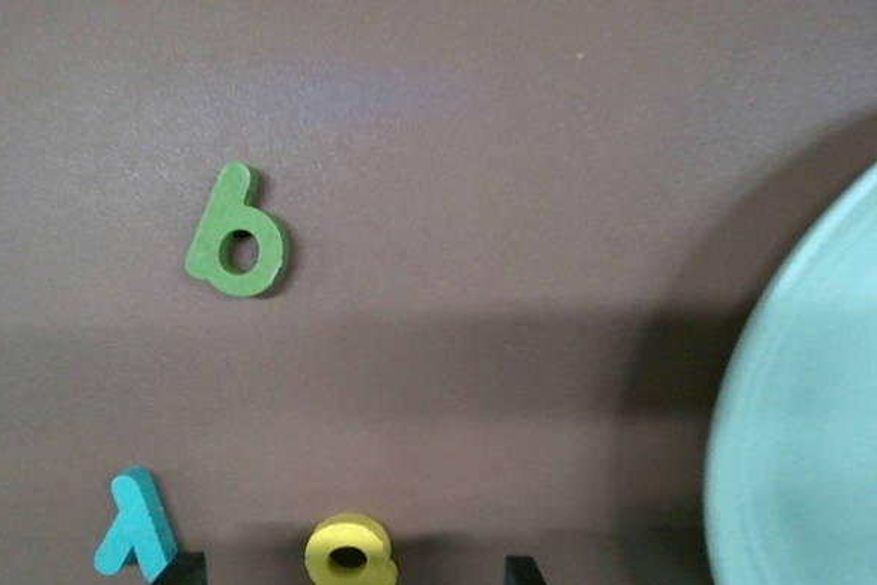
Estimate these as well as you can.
Please tell me if, in the camera image, the end effector must shift up or down to be aimed at the blue plate located at column 791, row 466.
=> Up from the camera's view.
I need to line up with the blue plate located at column 791, row 466. How far sideways?
=> My estimate is 4.6 inches right.
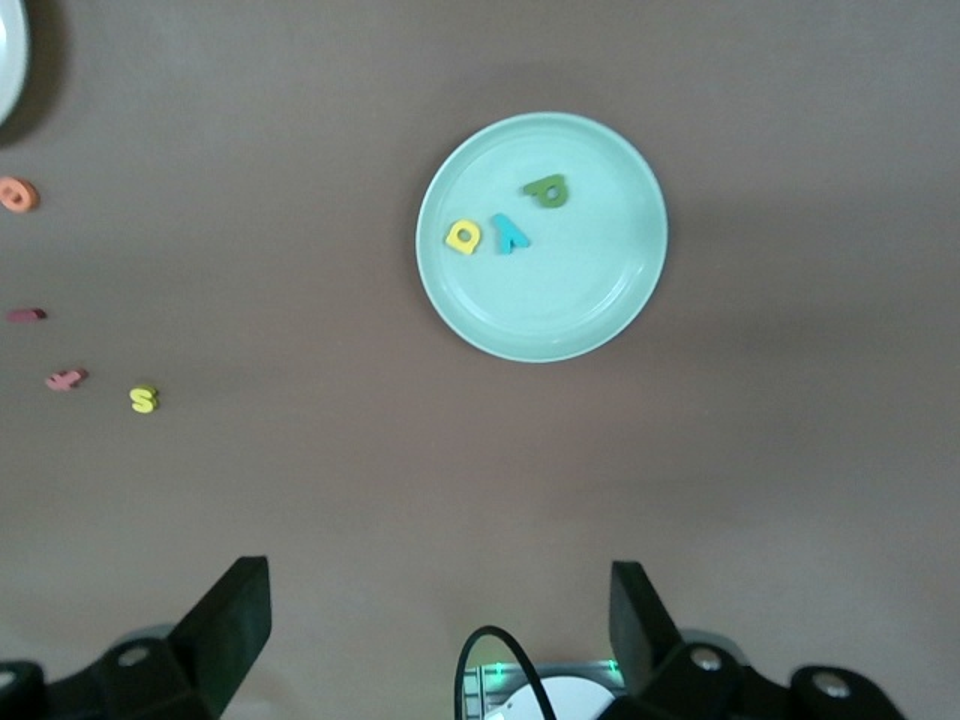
Please tell me if, in the camera image, the end effector must shift up or down to be aimed at the blue plate located at column 545, row 300.
=> Up from the camera's view.
I need to line up with the blue plate located at column 545, row 300. How far sideways?
=> My estimate is 2.6 inches right.
